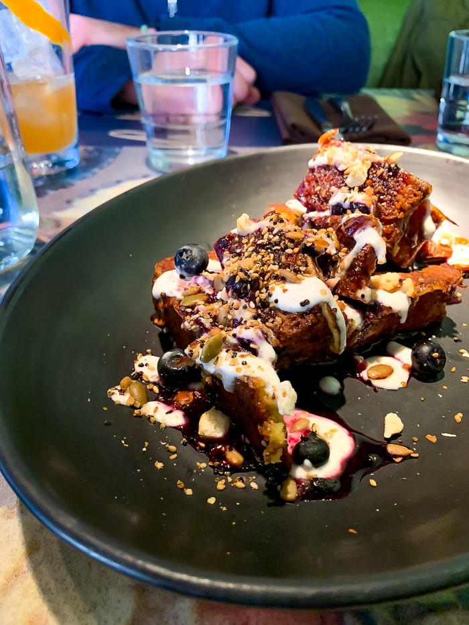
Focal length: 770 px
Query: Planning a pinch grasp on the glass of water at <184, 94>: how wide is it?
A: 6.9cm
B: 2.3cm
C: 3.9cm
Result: A
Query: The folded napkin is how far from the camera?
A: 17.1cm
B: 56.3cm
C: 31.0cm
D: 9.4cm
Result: B
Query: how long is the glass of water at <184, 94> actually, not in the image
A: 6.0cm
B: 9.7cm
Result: B
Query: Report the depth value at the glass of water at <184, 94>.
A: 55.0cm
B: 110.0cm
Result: A
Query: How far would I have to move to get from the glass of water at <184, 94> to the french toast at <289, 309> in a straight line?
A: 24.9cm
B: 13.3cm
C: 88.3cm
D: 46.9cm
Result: A
